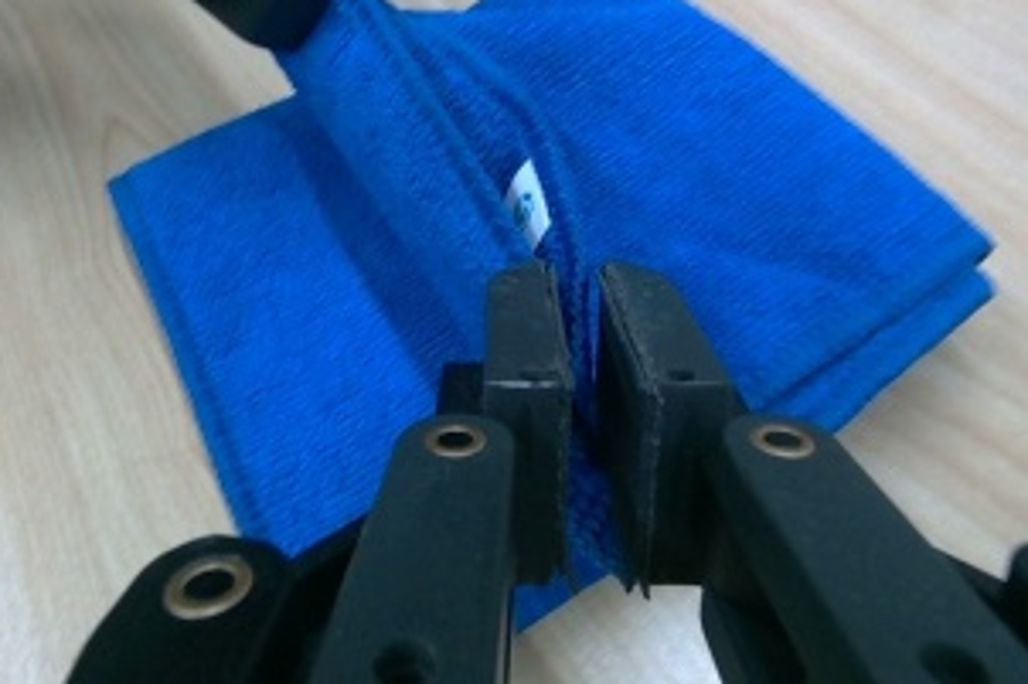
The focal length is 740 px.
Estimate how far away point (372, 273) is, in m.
0.172
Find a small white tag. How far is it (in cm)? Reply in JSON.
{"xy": [529, 205], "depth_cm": 12.3}
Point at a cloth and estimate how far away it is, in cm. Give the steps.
Location: (321, 226)
Endpoints: (152, 291), (855, 127)
Size in pixels = √((855 − 152)² + (291 − 127)²) = 722 px
True size ≈ 16.4 cm
Depth = focal length × true size ÷ size in pixels = 740 × 16.4 ÷ 722 = 16.8 cm
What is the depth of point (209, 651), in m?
0.050
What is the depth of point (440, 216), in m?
0.126
